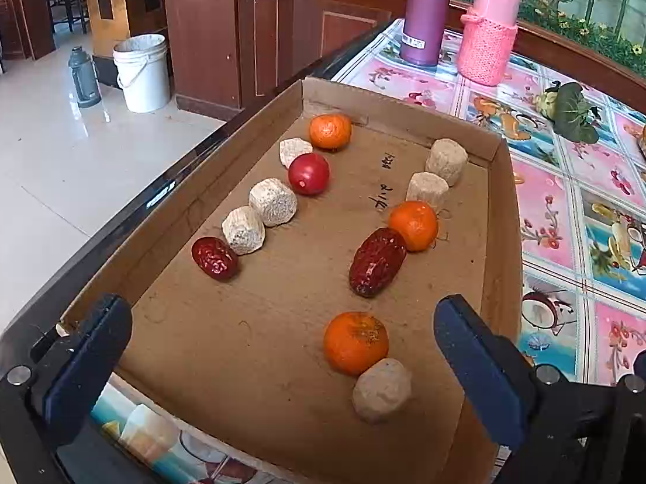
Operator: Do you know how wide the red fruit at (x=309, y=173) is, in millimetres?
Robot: 29
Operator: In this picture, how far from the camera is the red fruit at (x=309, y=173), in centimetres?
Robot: 25.0
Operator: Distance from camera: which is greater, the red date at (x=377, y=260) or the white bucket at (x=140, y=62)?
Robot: white bucket
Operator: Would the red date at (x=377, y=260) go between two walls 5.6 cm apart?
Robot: yep
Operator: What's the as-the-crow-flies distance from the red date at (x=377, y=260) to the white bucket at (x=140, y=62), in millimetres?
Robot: 1790
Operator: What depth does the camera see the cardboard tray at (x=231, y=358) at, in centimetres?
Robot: 17.2
